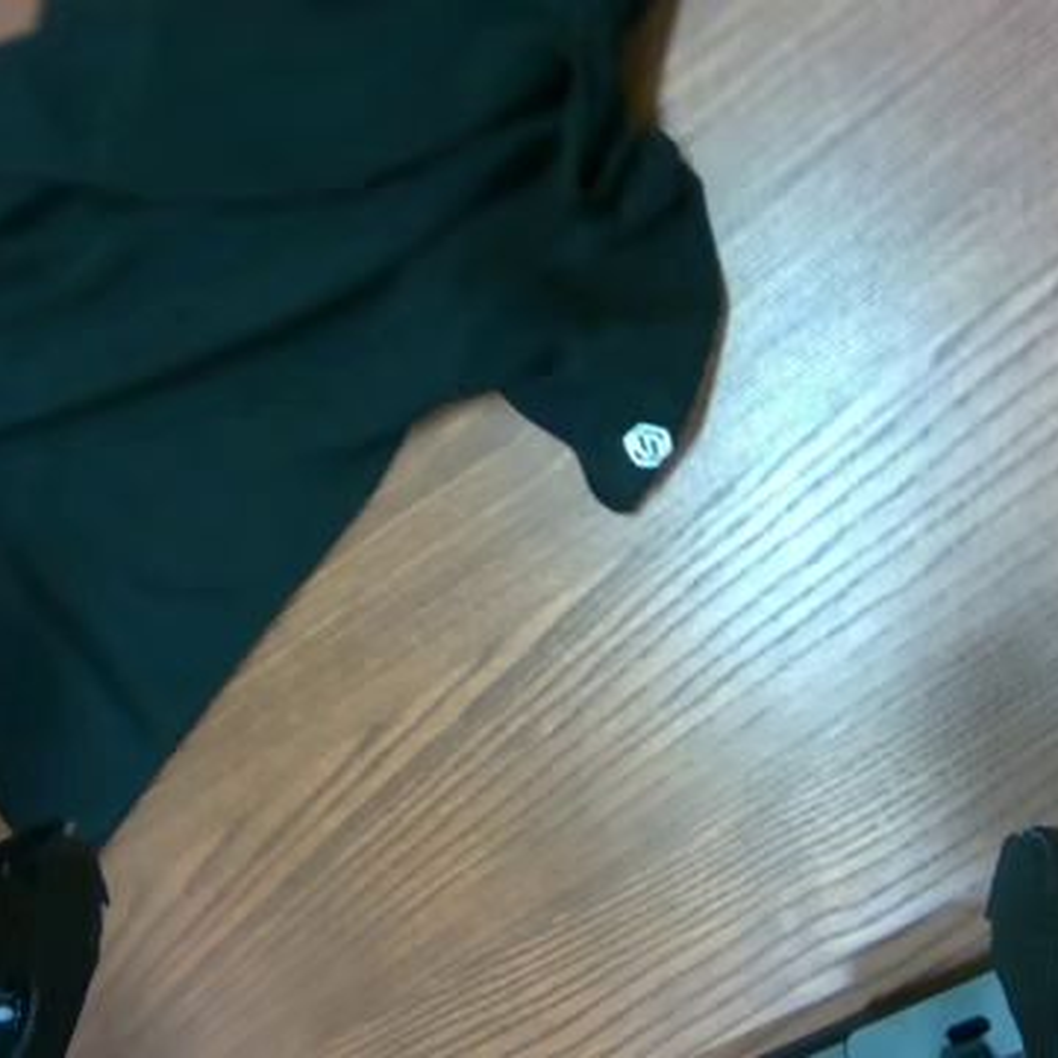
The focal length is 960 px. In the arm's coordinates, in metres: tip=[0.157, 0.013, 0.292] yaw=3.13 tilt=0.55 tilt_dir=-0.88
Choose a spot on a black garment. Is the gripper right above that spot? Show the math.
Black garment: pixel (321, 218)
Spot straight below the gripper: (831, 602)
Error right in the picture: about -0.235 m
Error up in the picture: about 0.174 m
Picture right, in the arm's axes = (cos(yaw), sin(yaw)) = (cos(3.13), sin(3.13)) = (-1.000, 0.012)
Picture up, in the arm's axes = (-sin(yaw), cos(yaw)) = (-0.012, -1.000)
Move = error right * picture right + error up * picture up = -0.235 * (-1.000, 0.012) + 0.174 * (-0.012, -1.000) = (0.233, -0.177) m
Goal = tip + move = (0.157, 0.013) + (0.233, -0.177) = (0.390, -0.164) m
Length of the move = sqrt(0.233^2 + (-0.177)^2) = 0.293 m
Lined up (within 0.02 m)? 0.293 >= 0.02, so no
